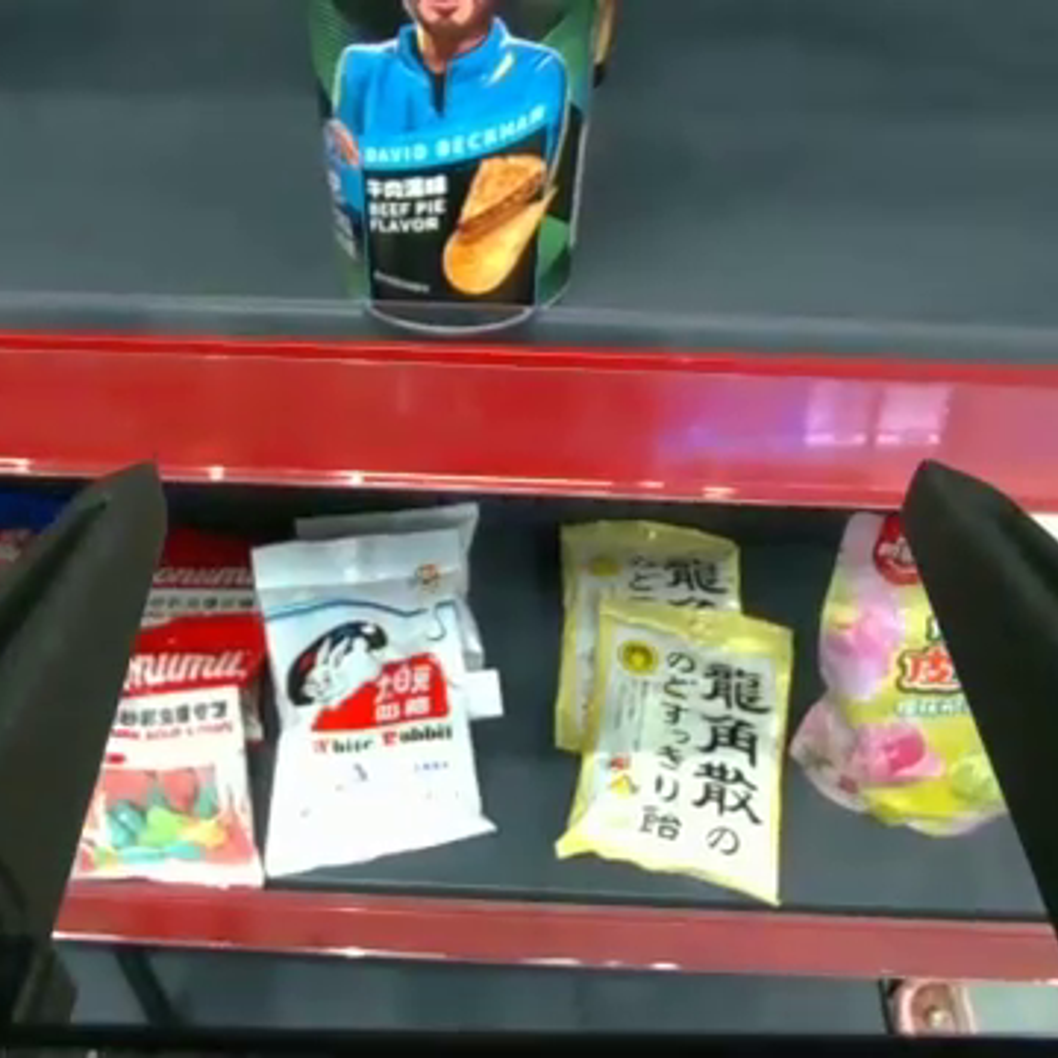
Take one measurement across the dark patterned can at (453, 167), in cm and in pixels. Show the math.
Real size: about 6.1 cm
Endpoints: (327, 167), (583, 167)
Size in pixels = 583 - 327 = 256 px
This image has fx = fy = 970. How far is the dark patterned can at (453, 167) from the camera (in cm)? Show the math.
Distance from the camera = focal length * real size / size in pixels = 970 * 6.1 / 256 = 23.1 cm
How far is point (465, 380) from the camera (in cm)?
25.7
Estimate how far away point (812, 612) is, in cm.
69.5
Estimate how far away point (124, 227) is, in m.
0.293
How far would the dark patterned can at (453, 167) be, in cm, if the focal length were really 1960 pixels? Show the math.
Distance from the camera = focal length * real size / size in pixels = 1960 * 6.1 / 256 = 46.7 cm
